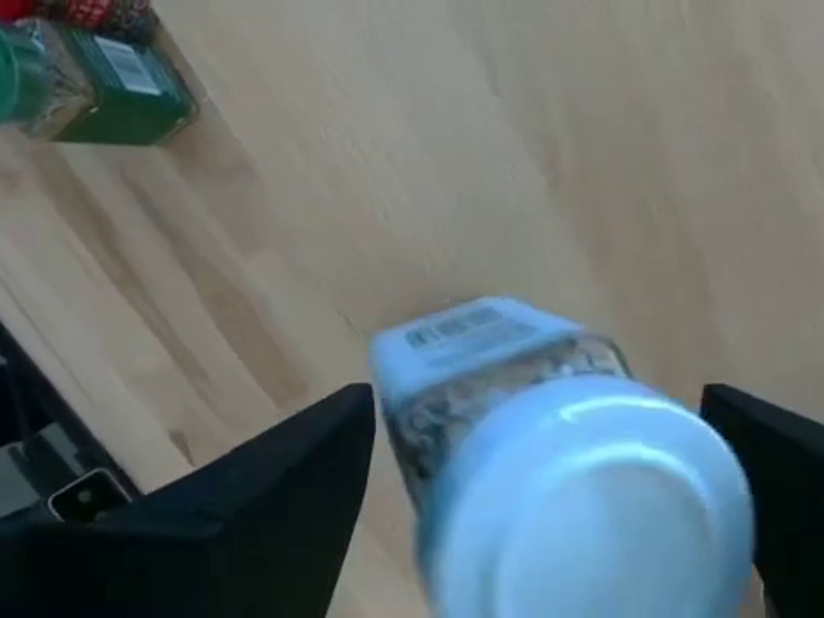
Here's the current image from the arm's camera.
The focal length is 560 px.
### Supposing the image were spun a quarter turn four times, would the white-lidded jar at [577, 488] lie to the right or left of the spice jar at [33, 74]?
right

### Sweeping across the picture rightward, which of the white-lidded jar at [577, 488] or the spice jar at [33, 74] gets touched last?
the white-lidded jar

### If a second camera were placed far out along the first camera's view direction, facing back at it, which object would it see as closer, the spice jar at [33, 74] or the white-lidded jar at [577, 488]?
the spice jar

